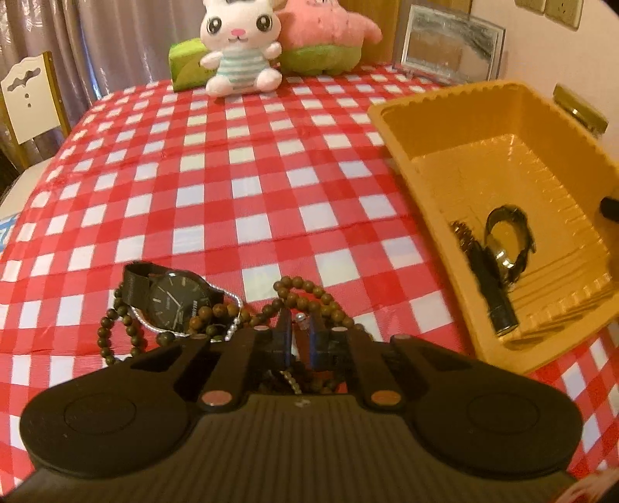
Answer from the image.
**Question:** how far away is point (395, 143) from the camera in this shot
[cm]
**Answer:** 21.7

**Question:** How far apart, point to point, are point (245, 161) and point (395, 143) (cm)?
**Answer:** 15.1

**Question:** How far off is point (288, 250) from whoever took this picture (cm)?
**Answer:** 21.5

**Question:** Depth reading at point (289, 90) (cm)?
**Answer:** 40.7

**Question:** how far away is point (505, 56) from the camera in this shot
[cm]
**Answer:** 39.7

